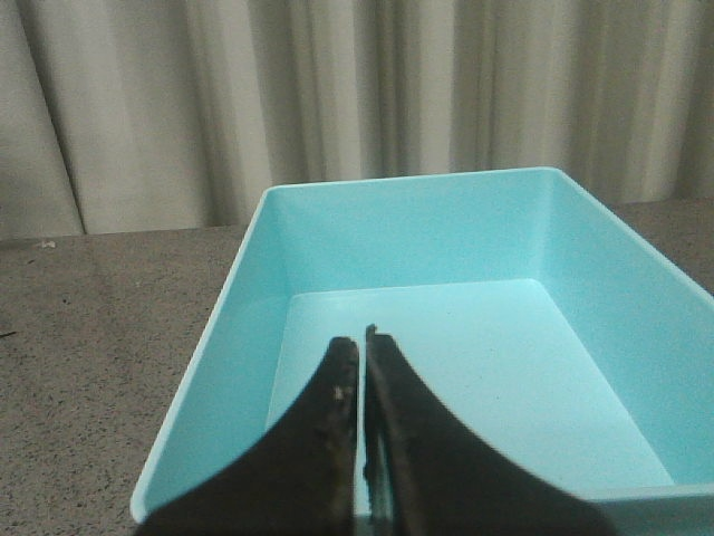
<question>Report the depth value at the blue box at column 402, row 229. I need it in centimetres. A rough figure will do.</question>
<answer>Its depth is about 45 centimetres.</answer>
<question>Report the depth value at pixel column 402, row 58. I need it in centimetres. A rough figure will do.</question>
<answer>Its depth is about 60 centimetres.</answer>
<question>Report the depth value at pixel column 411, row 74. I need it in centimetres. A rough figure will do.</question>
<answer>Its depth is about 60 centimetres.</answer>
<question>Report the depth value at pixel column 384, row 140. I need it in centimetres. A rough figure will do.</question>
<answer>Its depth is about 63 centimetres.</answer>
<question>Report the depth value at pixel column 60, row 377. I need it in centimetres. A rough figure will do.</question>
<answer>Its depth is about 40 centimetres.</answer>
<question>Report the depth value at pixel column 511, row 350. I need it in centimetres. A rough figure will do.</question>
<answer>Its depth is about 39 centimetres.</answer>
